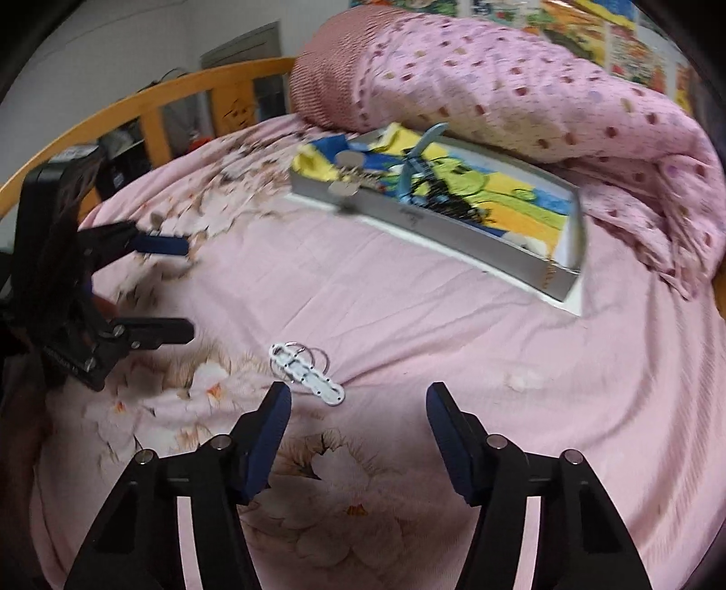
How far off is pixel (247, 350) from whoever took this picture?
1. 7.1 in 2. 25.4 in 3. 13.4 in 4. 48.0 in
1.
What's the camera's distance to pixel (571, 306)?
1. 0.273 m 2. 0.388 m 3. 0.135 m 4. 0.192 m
4.
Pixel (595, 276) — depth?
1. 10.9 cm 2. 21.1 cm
2.
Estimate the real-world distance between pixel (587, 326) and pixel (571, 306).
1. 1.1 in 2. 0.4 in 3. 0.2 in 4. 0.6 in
1.
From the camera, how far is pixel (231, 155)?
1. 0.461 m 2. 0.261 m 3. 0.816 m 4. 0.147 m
1.
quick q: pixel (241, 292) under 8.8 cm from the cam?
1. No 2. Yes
1.
